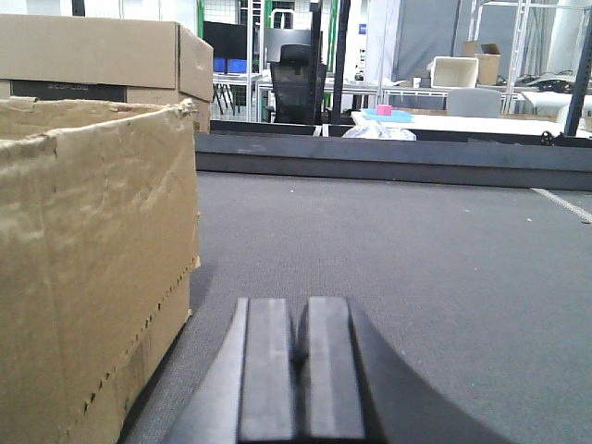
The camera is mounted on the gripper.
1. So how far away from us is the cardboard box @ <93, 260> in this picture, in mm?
around 219 millimeters
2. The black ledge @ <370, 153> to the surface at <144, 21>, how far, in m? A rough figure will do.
around 0.54 meters
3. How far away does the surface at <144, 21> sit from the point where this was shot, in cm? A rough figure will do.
around 94 centimeters
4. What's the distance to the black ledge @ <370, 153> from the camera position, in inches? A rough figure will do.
around 39 inches
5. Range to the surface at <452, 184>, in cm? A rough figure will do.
around 102 centimeters
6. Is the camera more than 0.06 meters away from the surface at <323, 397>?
yep
